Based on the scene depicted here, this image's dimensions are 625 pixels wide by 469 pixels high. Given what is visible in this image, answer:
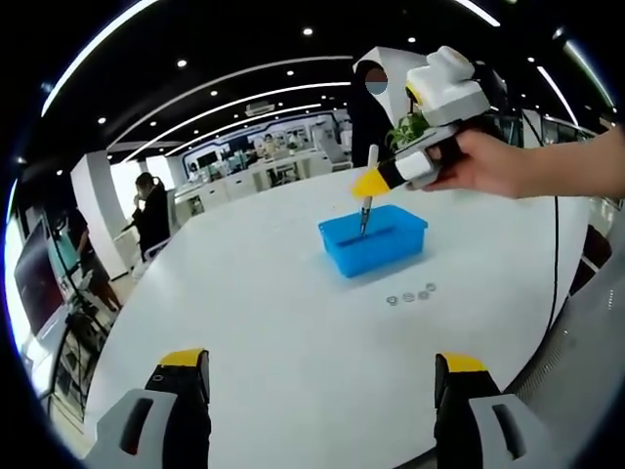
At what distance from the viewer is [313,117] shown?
15.364 ft

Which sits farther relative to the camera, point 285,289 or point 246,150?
point 246,150

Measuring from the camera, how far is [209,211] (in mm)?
964

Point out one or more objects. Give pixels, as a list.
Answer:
- tweezers (365, 217)
- container (373, 239)

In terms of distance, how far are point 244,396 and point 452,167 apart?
338 mm

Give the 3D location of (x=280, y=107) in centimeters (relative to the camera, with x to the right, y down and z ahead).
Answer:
(-113.9, -382.1, 434.5)

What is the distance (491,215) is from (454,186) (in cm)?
35.6

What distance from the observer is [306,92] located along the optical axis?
12.971 feet

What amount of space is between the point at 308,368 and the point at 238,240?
432 mm

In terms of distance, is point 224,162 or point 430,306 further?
point 224,162

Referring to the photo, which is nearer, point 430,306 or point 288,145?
point 430,306

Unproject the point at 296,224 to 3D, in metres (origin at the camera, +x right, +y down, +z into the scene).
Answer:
(-0.075, -0.080, 0.554)

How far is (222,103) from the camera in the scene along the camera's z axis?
3214 mm

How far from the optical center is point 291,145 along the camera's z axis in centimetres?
457.6

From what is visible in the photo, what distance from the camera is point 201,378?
7.1 centimetres

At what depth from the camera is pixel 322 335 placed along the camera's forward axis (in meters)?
0.24

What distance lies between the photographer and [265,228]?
577 millimetres

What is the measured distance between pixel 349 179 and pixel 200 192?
219.6cm
